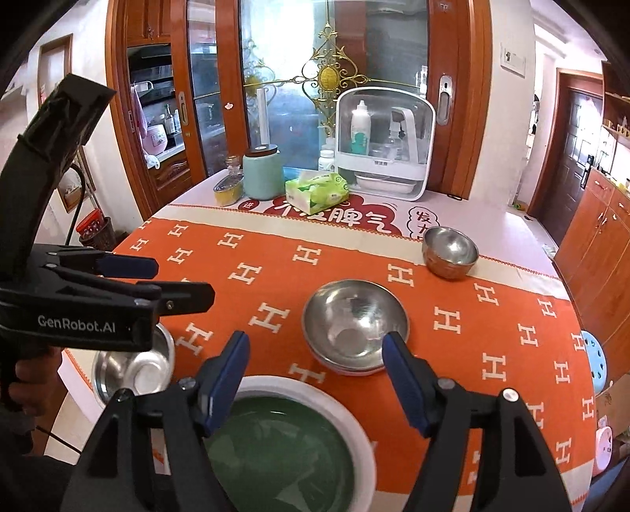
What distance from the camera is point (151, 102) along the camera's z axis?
1.258m

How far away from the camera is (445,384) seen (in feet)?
0.236

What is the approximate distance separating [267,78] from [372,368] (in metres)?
0.866

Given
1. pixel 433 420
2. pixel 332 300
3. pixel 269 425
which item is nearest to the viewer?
pixel 433 420

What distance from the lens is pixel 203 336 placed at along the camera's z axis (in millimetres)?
316

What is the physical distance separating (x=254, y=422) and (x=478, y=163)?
32.41 inches

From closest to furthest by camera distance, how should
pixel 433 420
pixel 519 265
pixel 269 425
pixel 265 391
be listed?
pixel 433 420 < pixel 269 425 < pixel 265 391 < pixel 519 265

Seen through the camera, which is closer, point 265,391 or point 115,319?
point 115,319

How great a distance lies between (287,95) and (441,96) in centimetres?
48.4

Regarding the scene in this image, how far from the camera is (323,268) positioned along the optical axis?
41.7 cm

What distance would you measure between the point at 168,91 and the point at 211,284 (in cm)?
217.0

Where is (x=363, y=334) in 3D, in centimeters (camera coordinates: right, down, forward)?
(5.7, 7.5, 27.9)

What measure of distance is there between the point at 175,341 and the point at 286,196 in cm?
42.8

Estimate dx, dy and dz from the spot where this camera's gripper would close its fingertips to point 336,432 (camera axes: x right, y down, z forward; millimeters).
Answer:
(20, 123, 71)

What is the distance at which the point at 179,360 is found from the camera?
11.21 inches

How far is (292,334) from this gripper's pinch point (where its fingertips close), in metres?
0.202

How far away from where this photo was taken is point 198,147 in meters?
0.858

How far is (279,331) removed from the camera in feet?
1.072

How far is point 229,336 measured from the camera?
12.55 inches

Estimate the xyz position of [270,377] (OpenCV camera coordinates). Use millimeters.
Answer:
(-53, 123, 259)

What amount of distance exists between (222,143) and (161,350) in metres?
0.875

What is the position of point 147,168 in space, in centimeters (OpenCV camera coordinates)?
(-99.1, -60.5, 106.1)

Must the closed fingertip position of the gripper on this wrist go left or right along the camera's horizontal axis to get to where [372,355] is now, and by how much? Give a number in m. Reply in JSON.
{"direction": "right", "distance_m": 0.061}

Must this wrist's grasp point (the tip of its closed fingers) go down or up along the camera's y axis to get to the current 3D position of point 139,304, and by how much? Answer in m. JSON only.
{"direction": "up", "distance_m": 0.025}

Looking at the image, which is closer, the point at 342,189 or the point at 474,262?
the point at 474,262

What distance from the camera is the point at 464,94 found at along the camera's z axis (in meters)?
0.450

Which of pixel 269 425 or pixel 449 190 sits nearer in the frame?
pixel 269 425
